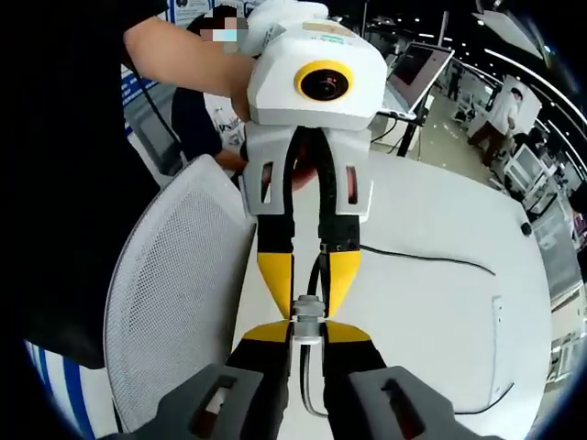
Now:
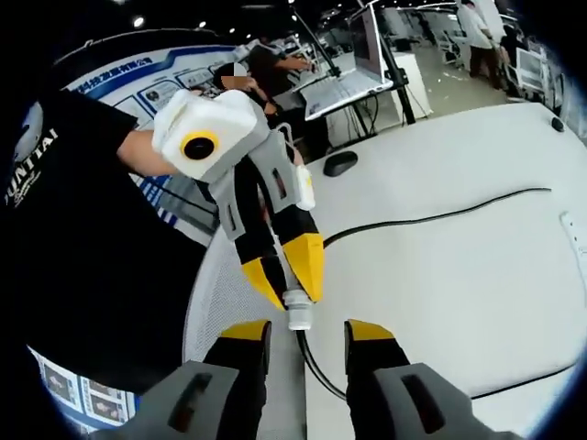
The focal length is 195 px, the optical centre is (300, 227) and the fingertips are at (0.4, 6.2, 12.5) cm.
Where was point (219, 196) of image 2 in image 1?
[258, 145]
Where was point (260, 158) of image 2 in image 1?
[342, 144]
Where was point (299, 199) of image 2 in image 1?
[364, 212]
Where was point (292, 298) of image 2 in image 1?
[311, 310]
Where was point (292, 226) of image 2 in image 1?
[347, 238]
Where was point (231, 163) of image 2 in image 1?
[303, 123]
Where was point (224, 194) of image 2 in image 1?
[267, 147]
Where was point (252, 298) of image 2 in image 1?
[191, 264]
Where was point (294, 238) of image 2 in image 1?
[346, 251]
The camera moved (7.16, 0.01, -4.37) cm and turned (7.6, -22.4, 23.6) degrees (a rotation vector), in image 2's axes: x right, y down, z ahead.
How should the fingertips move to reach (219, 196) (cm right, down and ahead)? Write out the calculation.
In image 1: (258, 145)
Lens distortion: small
Without the rotation = (258, 145) rotated by (-7.6, 22.4, -23.6) degrees = (311, 182)
Disparity in x = 311 - 219 = 92 px
Pixels from centre = 311 - 300 = 11 px
Depth = (focal length × move right - pixels from centre × move ahead) / disparity = (195 × 7.16 - 11 × (-4.37)) / 92 = (1396.2 - (-48.07)) / 92 = 1444.27 / 92 = 15.7 cm
Right of the camera ≈ -7.1 cm
Down from the camera ≈ -2.7 cm
From the fingertips = (right, down, depth) - fingertips = (-7.1, -2.7, 15.7) - (0.4, 6.2, 12.5) = (-7.5, -8.9, 3.2) cm
Between the fingers? no
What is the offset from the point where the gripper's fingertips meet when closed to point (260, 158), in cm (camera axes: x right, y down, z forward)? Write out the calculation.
In image 1: (342, 144)
Lens distortion: small
Without the rotation = (342, 144) rotated by (-7.6, 22.4, -23.6) degrees = (389, 137)
Disparity in x = 389 - 260 = 129 px
Pixels from centre = 389 - 300 = 89 px
Depth = (focal length × move right - pixels from centre × move ahead) / disparity = (195 × 7.16 - 89 × (-4.37)) / 129 = (1396.2 - (-388.93)) / 129 = 1785.13 / 129 = 13.8 cm
Right of the camera ≈ -3.0 cm
Down from the camera ≈ -5.3 cm
From the fingertips = (right, down, depth) - fingertips = (-3.0, -5.3, 13.8) - (0.4, 6.2, 12.5) = (-3.4, -11.5, 1.3) cm
Between the fingers? no
